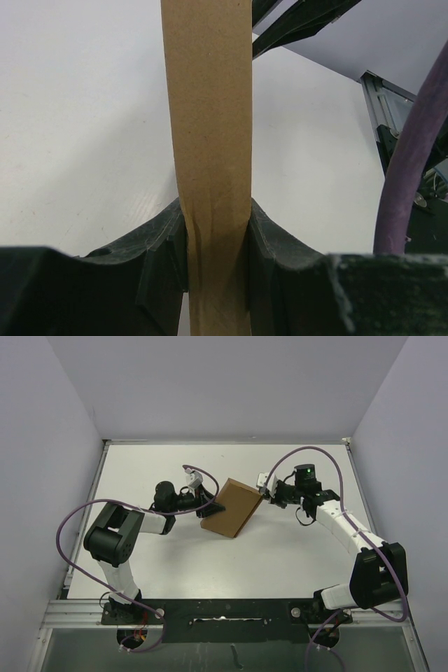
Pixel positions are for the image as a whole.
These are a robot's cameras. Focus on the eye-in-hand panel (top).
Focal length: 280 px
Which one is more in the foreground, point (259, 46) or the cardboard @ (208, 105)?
the cardboard @ (208, 105)
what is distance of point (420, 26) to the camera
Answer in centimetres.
58.1 cm
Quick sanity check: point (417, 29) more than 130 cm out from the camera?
no
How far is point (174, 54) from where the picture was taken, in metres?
0.092 m
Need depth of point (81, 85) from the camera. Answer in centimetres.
34.4 cm
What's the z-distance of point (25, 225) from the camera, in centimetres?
22.9 cm
